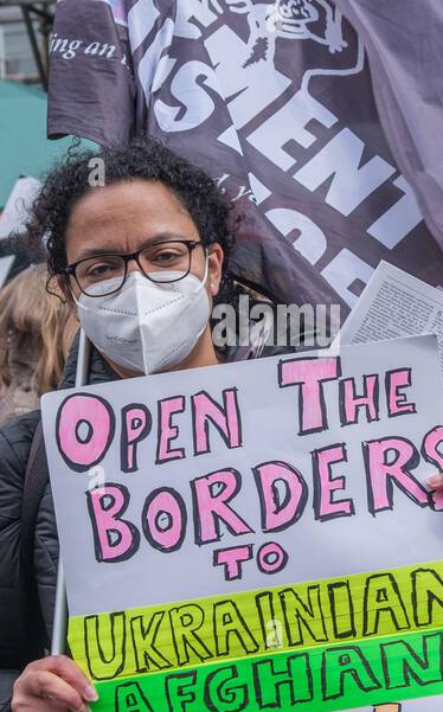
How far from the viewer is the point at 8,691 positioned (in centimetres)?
233

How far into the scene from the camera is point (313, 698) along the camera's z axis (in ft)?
7.18

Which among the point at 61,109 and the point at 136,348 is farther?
the point at 61,109

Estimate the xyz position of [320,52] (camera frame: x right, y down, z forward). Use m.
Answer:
(0.19, -0.59, 3.17)

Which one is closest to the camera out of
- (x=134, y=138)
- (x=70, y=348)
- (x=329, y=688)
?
(x=329, y=688)

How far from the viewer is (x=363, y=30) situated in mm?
3058

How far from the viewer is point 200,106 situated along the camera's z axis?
10.1 feet

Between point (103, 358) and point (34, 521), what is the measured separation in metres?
0.33

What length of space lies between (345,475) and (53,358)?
213 centimetres

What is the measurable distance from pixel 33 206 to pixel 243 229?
51 cm

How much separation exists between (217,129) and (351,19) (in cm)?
33

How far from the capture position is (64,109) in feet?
9.85

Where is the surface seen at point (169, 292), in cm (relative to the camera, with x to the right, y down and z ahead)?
(-7, -9, 234)

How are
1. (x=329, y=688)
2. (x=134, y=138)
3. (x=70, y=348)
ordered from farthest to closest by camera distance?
(x=70, y=348)
(x=134, y=138)
(x=329, y=688)

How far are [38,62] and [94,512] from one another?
12.8 meters

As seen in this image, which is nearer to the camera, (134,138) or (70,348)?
(134,138)

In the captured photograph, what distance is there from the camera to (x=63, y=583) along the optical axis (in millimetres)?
2209

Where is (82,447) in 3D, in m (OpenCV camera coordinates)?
(-0.19, 0.12, 2.21)

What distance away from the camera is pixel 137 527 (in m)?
2.22

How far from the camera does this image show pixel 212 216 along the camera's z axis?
249cm

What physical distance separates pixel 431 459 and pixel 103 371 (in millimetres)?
588

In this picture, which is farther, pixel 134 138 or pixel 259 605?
pixel 134 138

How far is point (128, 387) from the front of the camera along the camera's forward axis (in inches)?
87.2
